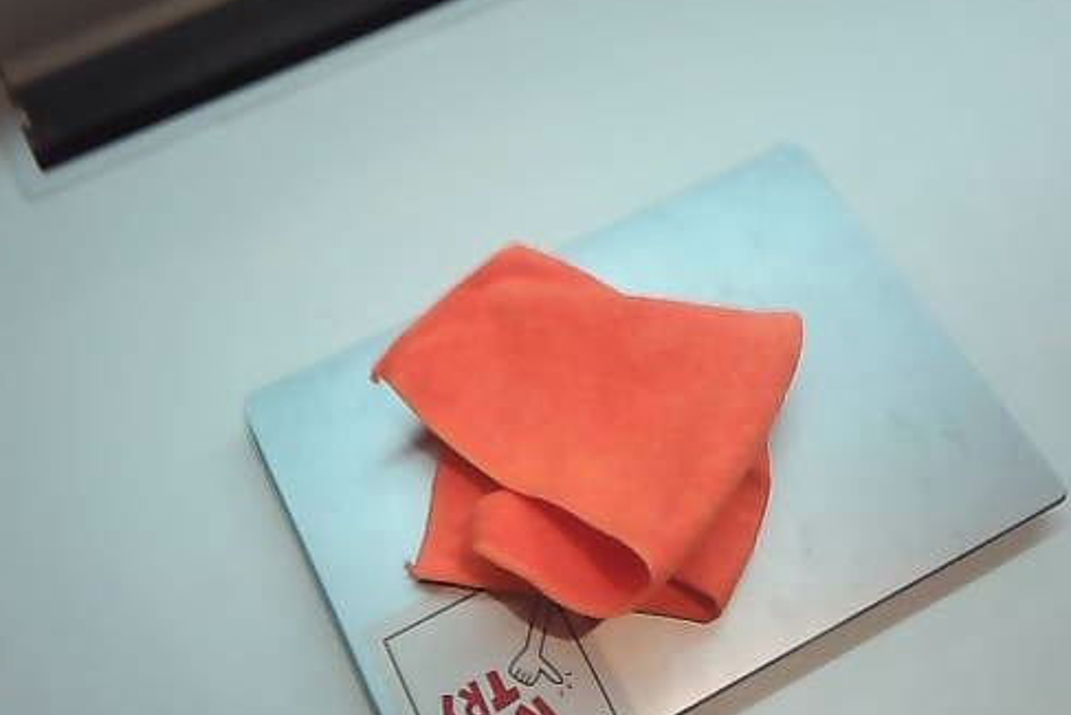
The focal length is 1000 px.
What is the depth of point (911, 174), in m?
0.558
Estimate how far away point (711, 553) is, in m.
0.440
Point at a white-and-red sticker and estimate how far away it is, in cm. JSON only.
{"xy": [504, 696], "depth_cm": 43.7}
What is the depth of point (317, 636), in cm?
46.7
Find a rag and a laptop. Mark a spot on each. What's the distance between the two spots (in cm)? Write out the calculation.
Rag: at (608, 432), depth ~ 43.7 cm
Laptop: at (882, 432), depth ~ 47.9 cm
Offset across the image ~ 13.5 cm
Depth offset = 47.9 - 43.7 = 4.2 cm
Distance = sqrt(offset across the image**2 + depth offset**2) = sqrt(13.5**2 + 4.2**2) = 14.1 cm
